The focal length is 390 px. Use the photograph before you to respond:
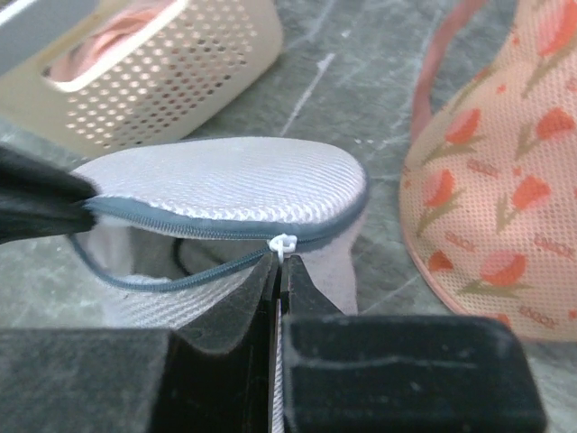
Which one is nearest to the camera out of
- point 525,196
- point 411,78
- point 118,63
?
point 525,196

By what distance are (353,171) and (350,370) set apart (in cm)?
17.3

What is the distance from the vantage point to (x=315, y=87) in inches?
14.94

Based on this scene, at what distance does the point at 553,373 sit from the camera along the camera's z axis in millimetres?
268

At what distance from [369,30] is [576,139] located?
230 millimetres

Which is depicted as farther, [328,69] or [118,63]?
[328,69]

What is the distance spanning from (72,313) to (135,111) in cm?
21.1

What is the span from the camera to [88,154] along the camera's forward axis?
14.04 inches

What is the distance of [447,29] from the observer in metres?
0.318

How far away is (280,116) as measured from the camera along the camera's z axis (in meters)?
0.381

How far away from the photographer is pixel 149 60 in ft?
0.973

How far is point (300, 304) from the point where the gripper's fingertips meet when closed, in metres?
0.058

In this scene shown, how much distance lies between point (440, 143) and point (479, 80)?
0.050 m

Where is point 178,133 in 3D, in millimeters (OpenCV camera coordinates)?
(-109, -81, 387)

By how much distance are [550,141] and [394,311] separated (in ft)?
0.531

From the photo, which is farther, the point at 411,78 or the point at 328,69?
the point at 328,69

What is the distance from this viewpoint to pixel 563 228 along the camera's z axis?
0.229 metres

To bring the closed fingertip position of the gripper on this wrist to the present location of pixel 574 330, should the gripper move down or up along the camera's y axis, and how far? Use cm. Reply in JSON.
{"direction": "down", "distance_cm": 5.2}

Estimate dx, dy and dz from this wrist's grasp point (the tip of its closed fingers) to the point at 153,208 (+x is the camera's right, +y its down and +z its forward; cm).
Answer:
(-4.9, -2.1, 0.0)

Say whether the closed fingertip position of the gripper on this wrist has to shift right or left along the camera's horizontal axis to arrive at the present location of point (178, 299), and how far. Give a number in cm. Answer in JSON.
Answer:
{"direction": "left", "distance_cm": 4.4}

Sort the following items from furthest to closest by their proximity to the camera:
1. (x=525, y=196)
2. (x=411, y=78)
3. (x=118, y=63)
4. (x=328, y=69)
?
(x=328, y=69) > (x=411, y=78) > (x=118, y=63) > (x=525, y=196)

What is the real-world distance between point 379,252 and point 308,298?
0.238 meters

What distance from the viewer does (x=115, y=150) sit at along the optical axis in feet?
1.187

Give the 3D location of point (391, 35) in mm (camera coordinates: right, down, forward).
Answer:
(99, -174, 371)

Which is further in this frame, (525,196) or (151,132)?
(151,132)

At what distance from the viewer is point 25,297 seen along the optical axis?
41.1 cm

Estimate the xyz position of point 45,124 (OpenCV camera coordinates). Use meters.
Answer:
(-0.186, -0.071, 0.302)
